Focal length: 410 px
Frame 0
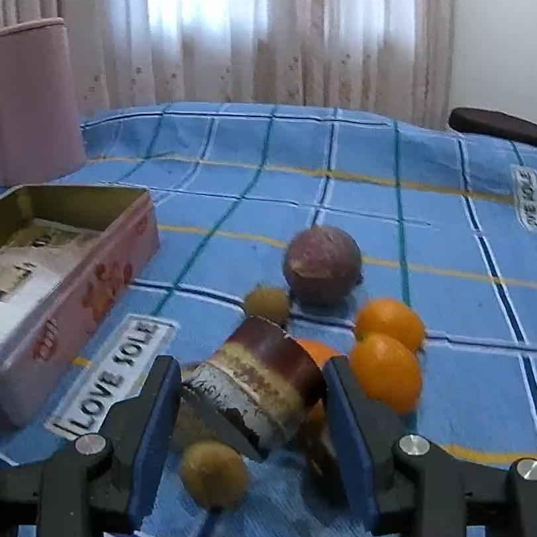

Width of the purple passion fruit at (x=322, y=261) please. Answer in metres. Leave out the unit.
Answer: 0.048
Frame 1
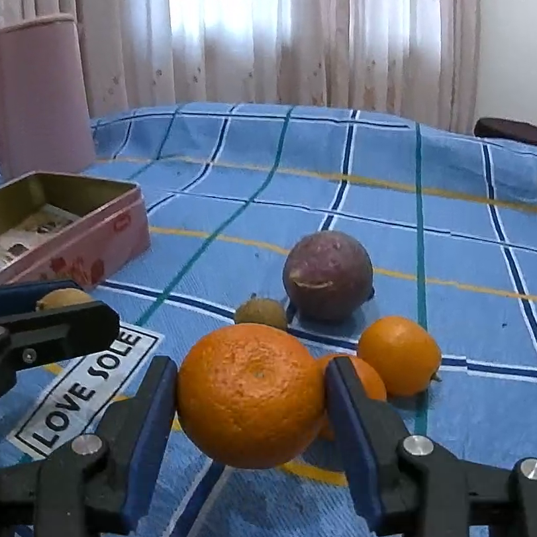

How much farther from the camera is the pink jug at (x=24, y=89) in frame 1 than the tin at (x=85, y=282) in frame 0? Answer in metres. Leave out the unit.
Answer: 0.189
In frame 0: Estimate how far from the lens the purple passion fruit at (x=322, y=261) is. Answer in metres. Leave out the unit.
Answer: 0.233
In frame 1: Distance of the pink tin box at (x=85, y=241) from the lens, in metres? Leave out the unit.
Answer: 0.247
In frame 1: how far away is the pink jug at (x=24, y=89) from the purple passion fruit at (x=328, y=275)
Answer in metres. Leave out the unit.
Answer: 0.438
